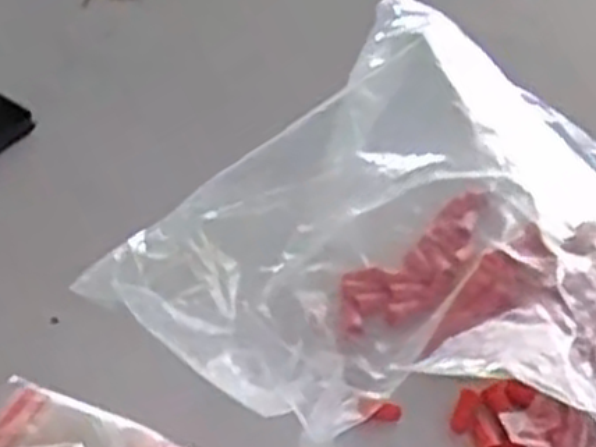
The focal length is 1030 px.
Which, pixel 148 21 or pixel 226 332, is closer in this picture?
pixel 226 332

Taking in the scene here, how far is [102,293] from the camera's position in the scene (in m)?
0.54

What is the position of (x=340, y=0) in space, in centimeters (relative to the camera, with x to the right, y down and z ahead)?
(3.5, -18.6, 87.0)

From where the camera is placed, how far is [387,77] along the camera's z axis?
0.58 metres

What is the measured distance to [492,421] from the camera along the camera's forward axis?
0.53m

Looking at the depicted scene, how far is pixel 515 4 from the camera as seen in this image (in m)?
0.96

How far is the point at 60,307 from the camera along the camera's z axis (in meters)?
0.58

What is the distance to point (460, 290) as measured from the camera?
0.59 metres

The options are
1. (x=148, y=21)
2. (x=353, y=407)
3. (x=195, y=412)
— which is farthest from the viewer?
(x=148, y=21)

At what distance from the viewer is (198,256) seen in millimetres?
574

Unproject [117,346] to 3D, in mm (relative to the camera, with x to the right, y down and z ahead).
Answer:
(-104, 71, 588)

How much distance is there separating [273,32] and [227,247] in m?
0.31

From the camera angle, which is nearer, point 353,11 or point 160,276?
point 160,276

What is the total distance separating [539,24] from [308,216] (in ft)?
1.44

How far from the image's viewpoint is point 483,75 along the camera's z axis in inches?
23.61

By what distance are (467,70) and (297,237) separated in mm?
135

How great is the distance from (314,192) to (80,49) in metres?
0.31

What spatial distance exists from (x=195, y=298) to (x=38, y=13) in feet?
1.22

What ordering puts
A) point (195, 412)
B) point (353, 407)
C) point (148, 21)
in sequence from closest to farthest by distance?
point (353, 407), point (195, 412), point (148, 21)

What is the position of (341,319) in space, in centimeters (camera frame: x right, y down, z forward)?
(2.5, 5.4, 58.4)

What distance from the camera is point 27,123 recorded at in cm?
69.1

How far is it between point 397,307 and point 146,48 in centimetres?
34.4
